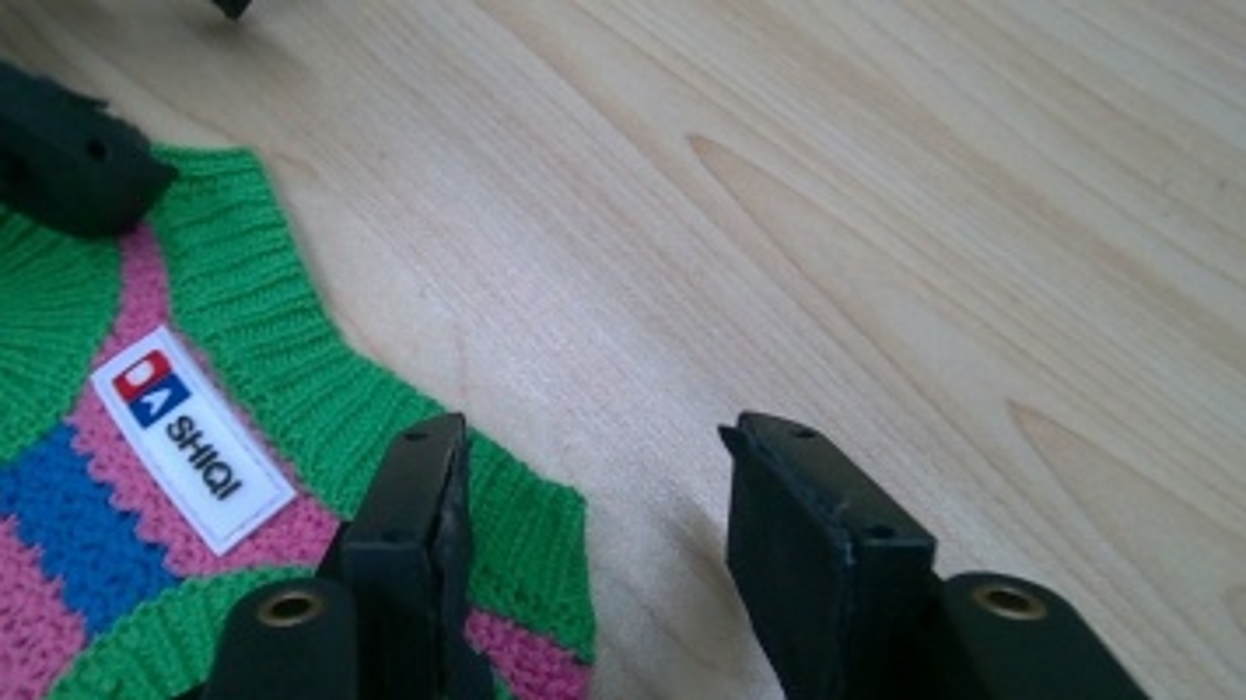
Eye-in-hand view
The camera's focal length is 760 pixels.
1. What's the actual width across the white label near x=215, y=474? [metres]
I'd estimate 0.015 metres.
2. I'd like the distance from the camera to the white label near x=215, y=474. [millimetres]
Around 114 millimetres.
